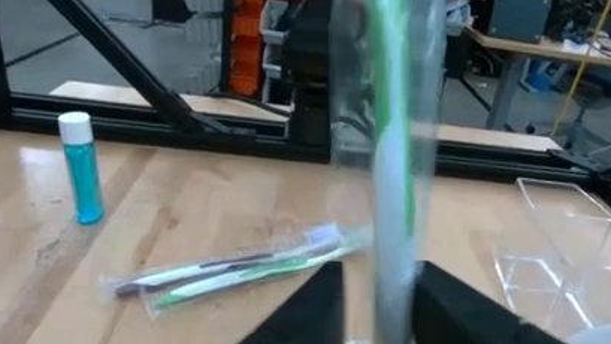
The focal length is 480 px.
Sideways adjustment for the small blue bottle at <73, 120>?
About 20.9 cm to the left.
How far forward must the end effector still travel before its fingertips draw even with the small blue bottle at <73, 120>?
27.3 cm in the pointing direction.
